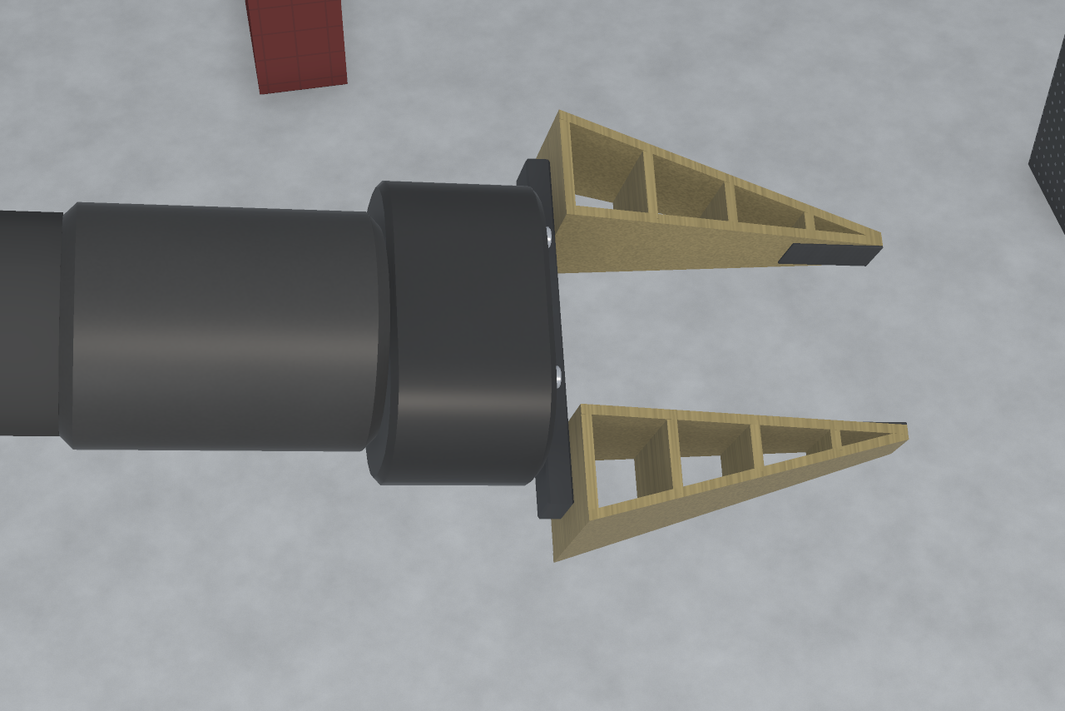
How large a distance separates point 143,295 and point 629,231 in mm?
118

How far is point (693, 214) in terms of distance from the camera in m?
0.486

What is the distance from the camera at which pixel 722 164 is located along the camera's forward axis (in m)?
2.132

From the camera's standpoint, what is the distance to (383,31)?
2.272 meters

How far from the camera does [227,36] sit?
7.424 ft

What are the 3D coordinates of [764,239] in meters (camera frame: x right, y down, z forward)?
(0.056, -0.028, 0.470)

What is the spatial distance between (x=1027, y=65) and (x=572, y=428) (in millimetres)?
1923

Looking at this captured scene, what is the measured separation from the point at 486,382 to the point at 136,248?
0.080 metres

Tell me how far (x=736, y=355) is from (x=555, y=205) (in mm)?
1506

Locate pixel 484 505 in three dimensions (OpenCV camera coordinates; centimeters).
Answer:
(-4.5, 14.1, 182.9)

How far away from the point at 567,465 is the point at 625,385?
58.61 inches

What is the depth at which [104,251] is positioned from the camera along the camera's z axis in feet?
1.353

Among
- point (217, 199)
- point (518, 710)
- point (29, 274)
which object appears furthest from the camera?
point (217, 199)

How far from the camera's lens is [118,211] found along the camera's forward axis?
0.424m

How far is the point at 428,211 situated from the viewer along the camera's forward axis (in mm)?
436

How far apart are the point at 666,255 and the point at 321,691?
1281mm

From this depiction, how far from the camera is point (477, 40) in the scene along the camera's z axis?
2263 mm

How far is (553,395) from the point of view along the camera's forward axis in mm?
429

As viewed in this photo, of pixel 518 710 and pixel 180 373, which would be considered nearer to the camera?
pixel 180 373

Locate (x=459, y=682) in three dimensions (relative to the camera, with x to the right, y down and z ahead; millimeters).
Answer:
(-64, 286, 1704)

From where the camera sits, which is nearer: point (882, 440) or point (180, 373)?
point (180, 373)

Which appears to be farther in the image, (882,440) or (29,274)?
(882,440)

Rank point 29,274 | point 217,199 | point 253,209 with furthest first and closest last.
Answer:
point 217,199 → point 253,209 → point 29,274
